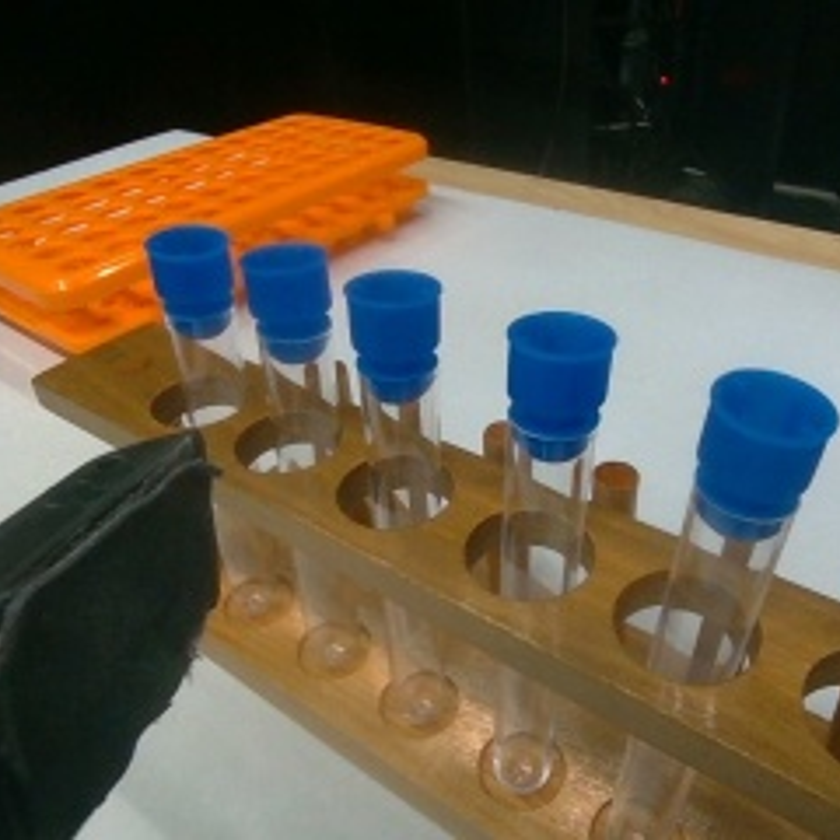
[INFO] the blue cap near (561, 341) depth value: 116 mm
[INFO] the blue-capped tube near (771, 418) depth value: 93 mm
[INFO] length (the blue cap near (561, 341)): 23 mm
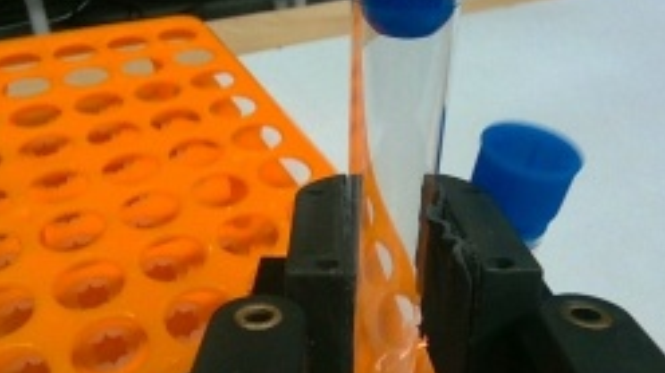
[INFO] the blue cap near (526, 165) depth value: 91 mm
[INFO] the orange rack depth value: 194 mm
